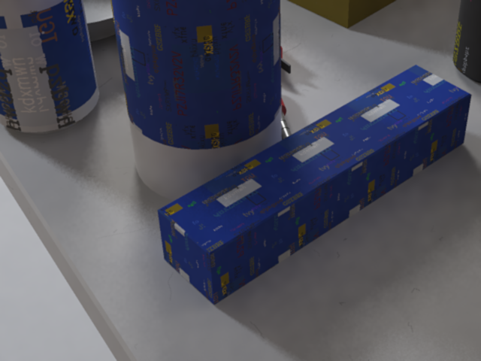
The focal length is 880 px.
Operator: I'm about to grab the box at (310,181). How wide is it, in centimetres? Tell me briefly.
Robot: The physical width of the box at (310,181) comes out to 5.5 centimetres.
